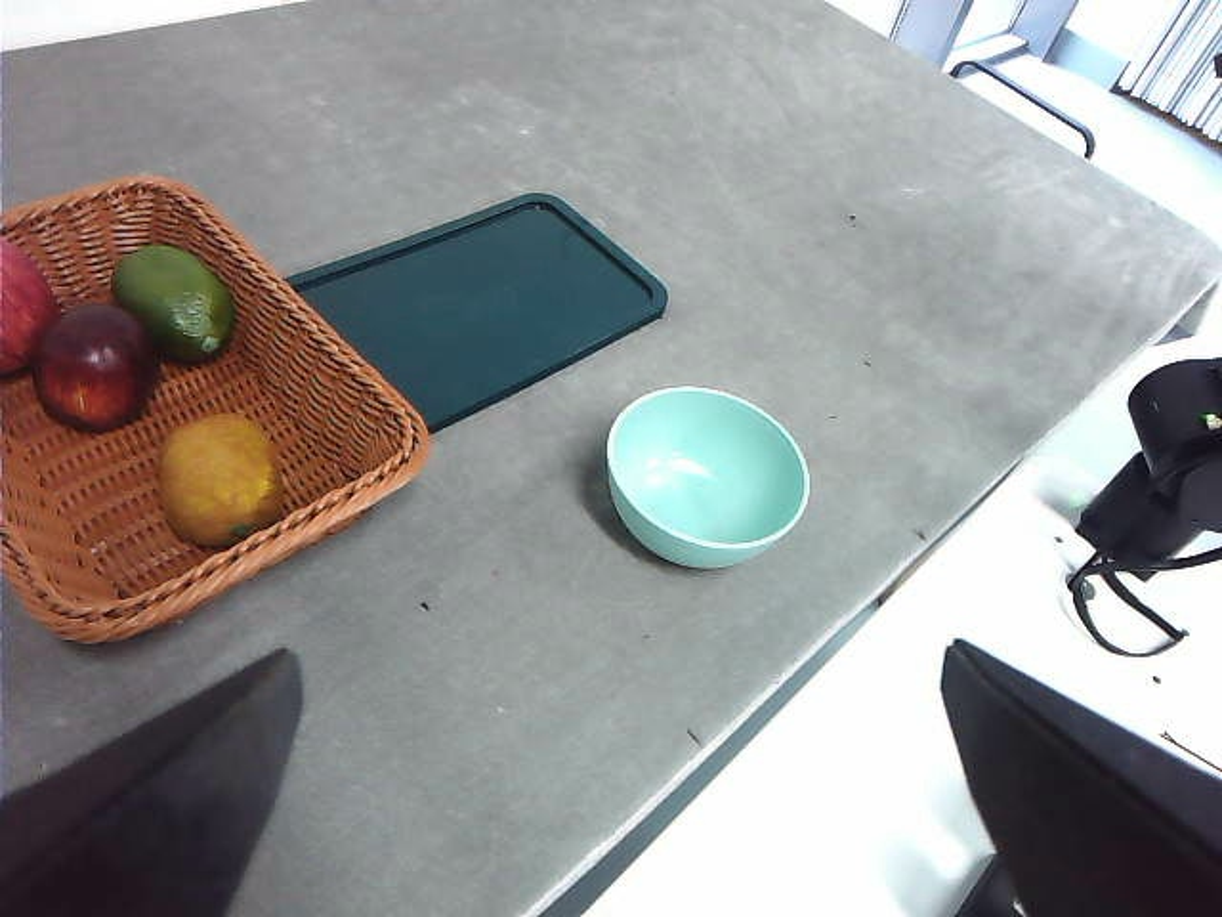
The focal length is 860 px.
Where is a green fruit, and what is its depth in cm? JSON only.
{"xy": [178, 298], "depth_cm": 49.1}
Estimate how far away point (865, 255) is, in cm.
76.7
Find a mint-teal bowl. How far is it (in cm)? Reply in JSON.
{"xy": [707, 480], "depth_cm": 54.5}
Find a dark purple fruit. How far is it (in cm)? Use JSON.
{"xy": [94, 365], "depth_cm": 45.0}
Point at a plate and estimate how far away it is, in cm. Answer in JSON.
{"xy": [480, 304], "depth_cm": 62.4}
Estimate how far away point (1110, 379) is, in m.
0.72
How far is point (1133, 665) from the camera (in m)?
0.54
